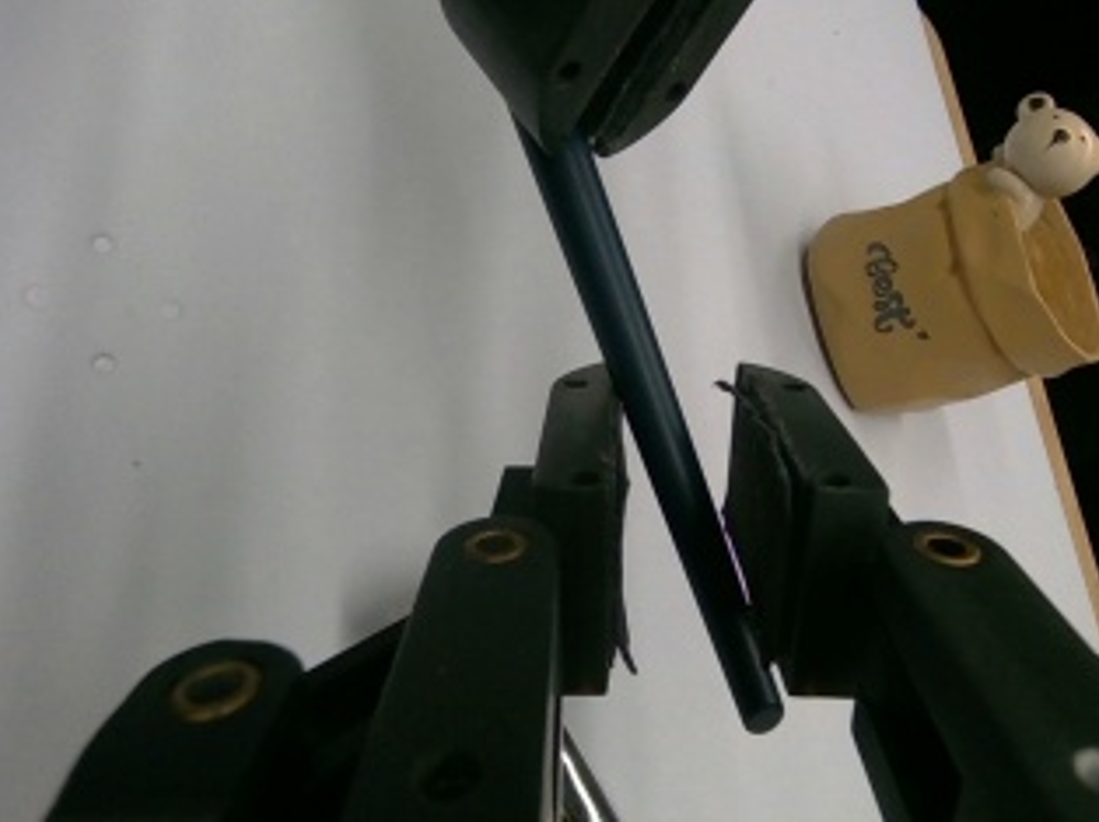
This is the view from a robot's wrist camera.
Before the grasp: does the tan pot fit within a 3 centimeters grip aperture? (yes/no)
no
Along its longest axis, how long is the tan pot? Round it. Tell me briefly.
Maybe 10 centimeters.
